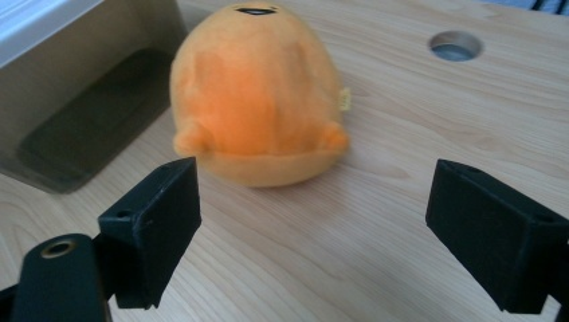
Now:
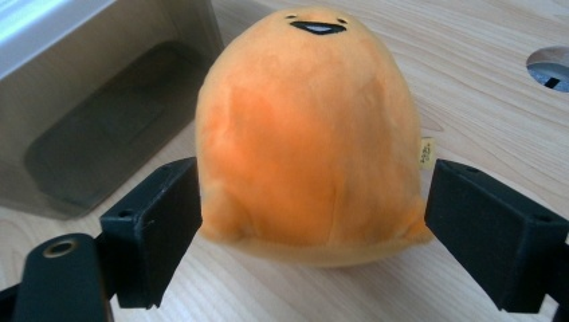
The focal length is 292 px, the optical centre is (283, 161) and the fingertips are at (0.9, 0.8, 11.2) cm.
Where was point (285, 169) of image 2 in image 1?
[234, 100]
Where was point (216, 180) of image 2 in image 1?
[187, 116]
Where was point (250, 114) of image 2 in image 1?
[208, 67]
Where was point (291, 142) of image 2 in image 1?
[237, 81]
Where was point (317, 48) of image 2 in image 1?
[253, 23]
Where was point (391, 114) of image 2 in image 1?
[312, 68]
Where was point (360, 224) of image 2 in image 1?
[290, 134]
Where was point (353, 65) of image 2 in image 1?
[280, 33]
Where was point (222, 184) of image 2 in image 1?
[191, 118]
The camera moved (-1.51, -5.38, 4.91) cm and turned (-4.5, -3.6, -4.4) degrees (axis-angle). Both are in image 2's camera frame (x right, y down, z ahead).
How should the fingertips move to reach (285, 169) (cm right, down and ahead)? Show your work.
Match in image 1: (234, 100)
Lens distortion: small
Without the rotation = (234, 100) rotated by (4.5, 3.6, 4.4) degrees = (258, 73)
Parallax in y = 73 - 169 = -96 px
Pixels from centre = 73 - 161 = -88 px
Depth = (focal length · move down - pixels from centre · move ahead) / parallax = (292 · (-5.38) - (-88) · 4.91) / (-96) = (-1570.96 - (-432.08)) / (-96) = -1138.88 / (-96) = 11.9 cm
Right of the camera = (x - centre x) · depth / focal length = (285 - 283) · 11.9 / 292 = 0.1 cm
Down from the camera = (y - centre y) · depth / focal length = (169 - 161) · 11.9 / 292 = 0.3 cm
From the fingertips = (right, down, depth) - fingertips = (0.1, 0.3, 11.9) - (0.9, 0.8, 11.2) = (-0.8, -0.5, 0.7) cm
Between the fingers? maybe
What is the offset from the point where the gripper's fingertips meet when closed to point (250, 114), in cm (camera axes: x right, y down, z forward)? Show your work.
Match in image 1: (208, 67)
Lens distortion: small
Without the rotation = (208, 67) rotated by (4.5, 3.6, 4.4) degrees = (234, 38)
Parallax in y = 38 - 114 = -76 px
Pixels from centre = 38 - 161 = -123 px
Depth = (focal length · move down - pixels from centre · move ahead) / parallax = (292 · (-5.38) - (-123) · 4.91) / (-76) = (-1570.96 - (-603.93)) / (-76) = -967.03 / (-76) = 12.7 cm
Right of the camera = (x - centre x) · depth / focal length = (250 - 283) · 12.7 / 292 = -1.4 cm
Down from the camera = (y - centre y) · depth / focal length = (114 - 161) · 12.7 / 292 = -2.0 cm
From the fingertips = (right, down, depth) - fingertips = (-1.4, -2.0, 12.7) - (0.9, 0.8, 11.2) = (-2.3, -2.8, 1.5) cm
Between the fingers? no
